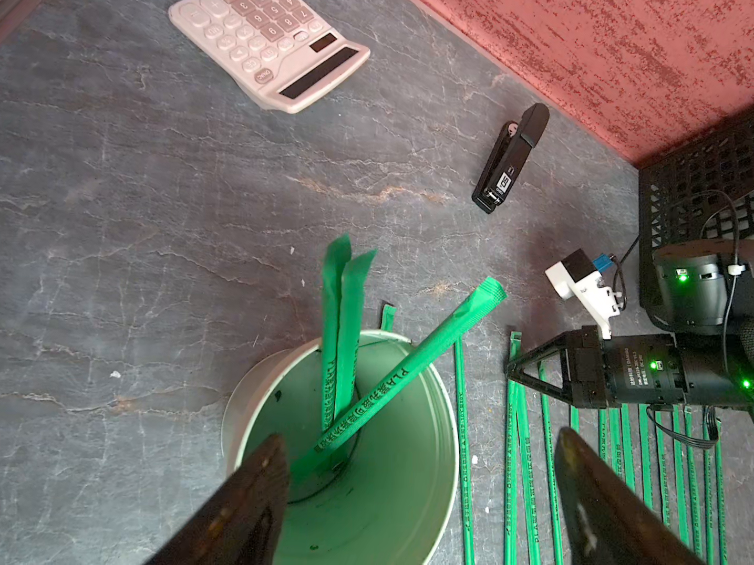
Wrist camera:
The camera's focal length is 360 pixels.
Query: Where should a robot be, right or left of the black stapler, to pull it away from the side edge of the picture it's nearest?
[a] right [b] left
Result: b
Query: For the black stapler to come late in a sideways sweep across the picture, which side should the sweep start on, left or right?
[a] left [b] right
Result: a
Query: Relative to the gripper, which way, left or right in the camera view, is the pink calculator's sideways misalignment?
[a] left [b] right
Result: a
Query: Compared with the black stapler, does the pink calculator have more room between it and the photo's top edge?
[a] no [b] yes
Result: a
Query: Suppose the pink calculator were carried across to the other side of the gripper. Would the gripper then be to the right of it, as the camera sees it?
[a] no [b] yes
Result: a
